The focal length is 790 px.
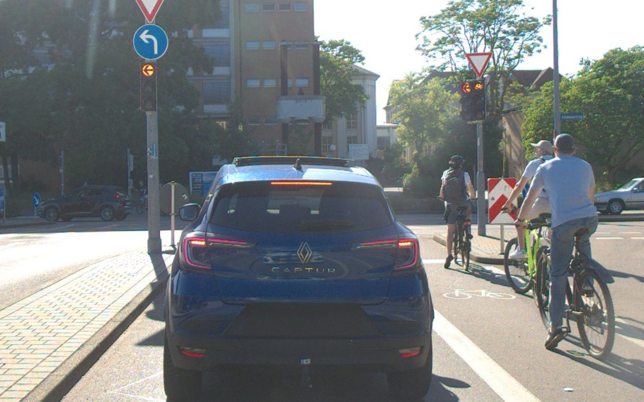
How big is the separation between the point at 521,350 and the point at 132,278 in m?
5.35

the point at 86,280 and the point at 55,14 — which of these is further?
the point at 55,14

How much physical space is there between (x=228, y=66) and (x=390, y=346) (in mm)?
75939

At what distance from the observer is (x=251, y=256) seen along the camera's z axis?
4.85 metres

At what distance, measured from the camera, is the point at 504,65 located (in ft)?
230

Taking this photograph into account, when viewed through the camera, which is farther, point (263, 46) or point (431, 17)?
point (263, 46)

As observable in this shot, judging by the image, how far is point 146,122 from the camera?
51.6m

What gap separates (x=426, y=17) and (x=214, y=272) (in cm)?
6551

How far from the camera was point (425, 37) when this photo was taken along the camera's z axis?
6846 centimetres

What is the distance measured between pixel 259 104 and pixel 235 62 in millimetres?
4653

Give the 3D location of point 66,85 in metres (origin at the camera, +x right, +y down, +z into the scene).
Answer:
(-16.37, -7.08, 50.24)

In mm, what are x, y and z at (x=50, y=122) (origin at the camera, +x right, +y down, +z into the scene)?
(-16932, -4670, 48911)

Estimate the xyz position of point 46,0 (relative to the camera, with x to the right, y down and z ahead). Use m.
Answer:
(-17.09, -11.82, 48.24)

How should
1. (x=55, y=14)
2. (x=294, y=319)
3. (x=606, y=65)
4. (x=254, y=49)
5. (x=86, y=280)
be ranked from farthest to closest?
(x=254, y=49), (x=55, y=14), (x=606, y=65), (x=86, y=280), (x=294, y=319)

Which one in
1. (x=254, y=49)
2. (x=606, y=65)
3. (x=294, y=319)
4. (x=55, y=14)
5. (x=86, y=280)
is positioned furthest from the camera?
(x=254, y=49)

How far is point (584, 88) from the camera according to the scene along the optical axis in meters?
44.9

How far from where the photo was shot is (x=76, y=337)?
6857mm

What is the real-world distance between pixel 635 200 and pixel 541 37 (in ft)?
136

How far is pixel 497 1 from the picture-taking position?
218 feet

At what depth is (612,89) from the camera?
140 ft

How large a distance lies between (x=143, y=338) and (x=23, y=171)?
62.3 meters

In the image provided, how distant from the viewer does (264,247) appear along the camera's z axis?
4843 millimetres

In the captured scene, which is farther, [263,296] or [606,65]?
[606,65]
